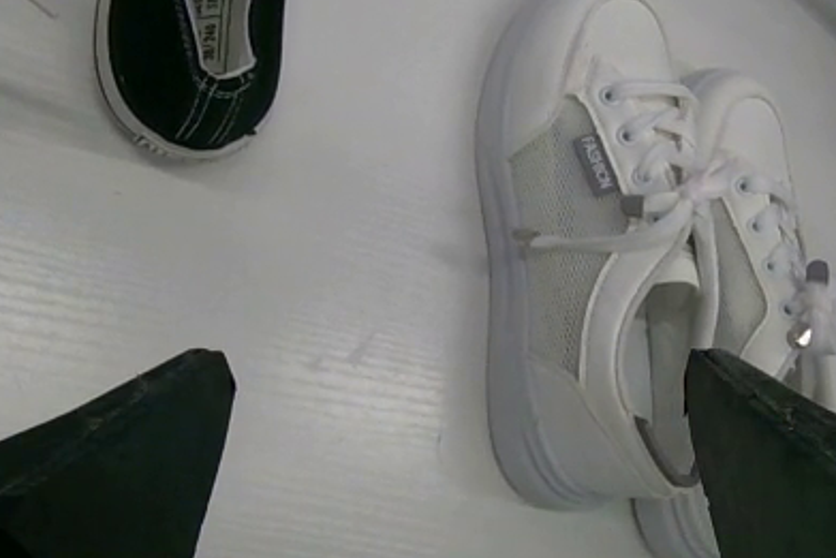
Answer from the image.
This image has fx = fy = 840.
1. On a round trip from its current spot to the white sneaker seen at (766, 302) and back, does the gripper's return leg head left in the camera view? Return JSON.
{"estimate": "yes"}
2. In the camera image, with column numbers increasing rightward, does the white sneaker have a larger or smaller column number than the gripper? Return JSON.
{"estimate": "larger"}
